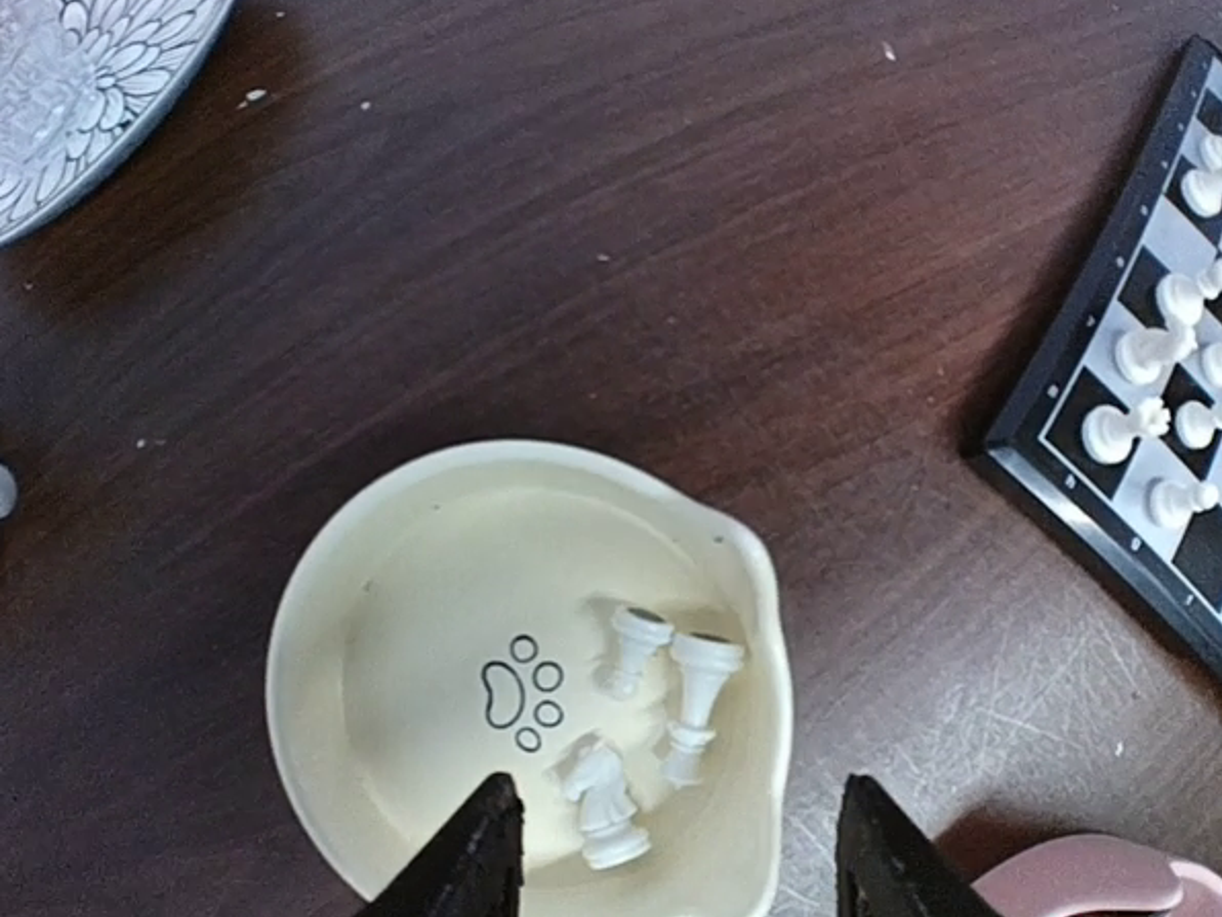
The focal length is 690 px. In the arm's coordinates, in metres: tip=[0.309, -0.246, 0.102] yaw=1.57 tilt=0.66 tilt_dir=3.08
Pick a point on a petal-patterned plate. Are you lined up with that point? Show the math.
Petal-patterned plate: at (144, 3)
Going straight down, the gripper lands at: (667, 729)
Offset right in the image ≈ -0.254 m
Offset up in the image ≈ 0.289 m
Image right, in the arm's axes = (cos(yaw), sin(yaw)) = (cos(1.57), sin(1.57)) = (0.001, 1.000)
Image up, in the arm's axes = (-sin(yaw), cos(yaw)) = (-1.000, 0.001)
Move = offset right × image right + offset up × image up = -0.254 × (0.001, 1.000) + 0.289 × (-1.000, 0.001) = (-0.289, -0.254) m
Target = tip + move = (0.309, -0.246) + (-0.289, -0.254) = (0.020, -0.500) m
Length of the move = √((-0.289)² + (-0.254)²) = 0.385 m
Lined up (within 0.02 m)? 0.385 ≥ 0.02, so no
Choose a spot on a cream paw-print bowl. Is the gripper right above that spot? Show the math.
Cream paw-print bowl: at (443, 643)
Going straight down, the gripper lands at: (667, 729)
Offset right in the image ≈ -0.060 m
Offset up in the image ≈ 0.020 m
Image right, in the arm's axes = (cos(yaw), sin(yaw)) = (cos(1.57), sin(1.57)) = (0.001, 1.000)
Image up, in the arm's axes = (-sin(yaw), cos(yaw)) = (-1.000, 0.001)
Move = offset right × image right + offset up × image up = -0.060 × (0.001, 1.000) + 0.020 × (-1.000, 0.001) = (-0.020, -0.060) m
Target = tip + move = (0.309, -0.246) + (-0.020, -0.060) = (0.289, -0.306) m
Length of the move = √((-0.020)² + (-0.060)²) = 0.063 m
Lined up (within 0.02 m)? 0.063 ≥ 0.02, so no
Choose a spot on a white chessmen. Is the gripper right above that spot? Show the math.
White chessmen: at (1110, 431)
Going straight down, the gripper lands at: (667, 729)
Offset right in the image ≈ 0.132 m
Offset up in the image ≈ 0.078 m
Image right, in the arm's axes = (cos(yaw), sin(yaw)) = (cos(1.57), sin(1.57)) = (0.001, 1.000)
Image up, in the arm's axes = (-sin(yaw), cos(yaw)) = (-1.000, 0.001)
Move = offset right × image right + offset up × image up = 0.132 × (0.001, 1.000) + 0.078 × (-1.000, 0.001) = (-0.078, 0.132) m
Target = tip + move = (0.309, -0.246) + (-0.078, 0.132) = (0.231, -0.114) m
Length of the move = √((-0.078)² + 0.132²) = 0.153 m
Lined up (within 0.02 m)? 0.153 ≥ 0.02, so no
